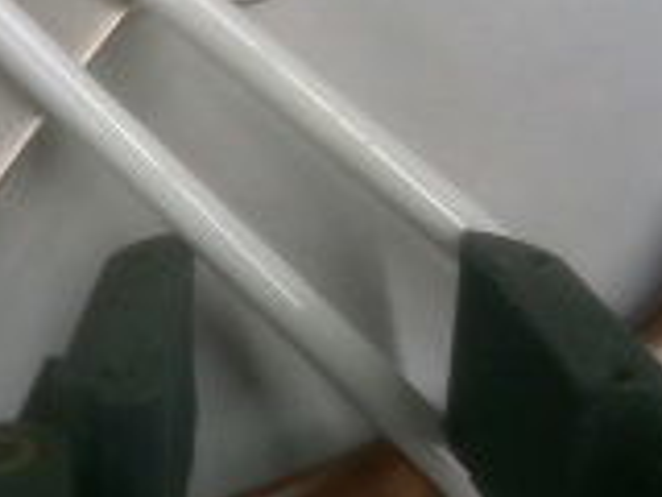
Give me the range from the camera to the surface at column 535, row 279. 8.5 centimetres
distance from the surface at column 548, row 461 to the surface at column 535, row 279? 1.8 centimetres
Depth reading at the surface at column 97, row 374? 6.9 centimetres
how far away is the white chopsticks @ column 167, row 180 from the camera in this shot 9.8 centimetres
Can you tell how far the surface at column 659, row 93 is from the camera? 14.0 centimetres
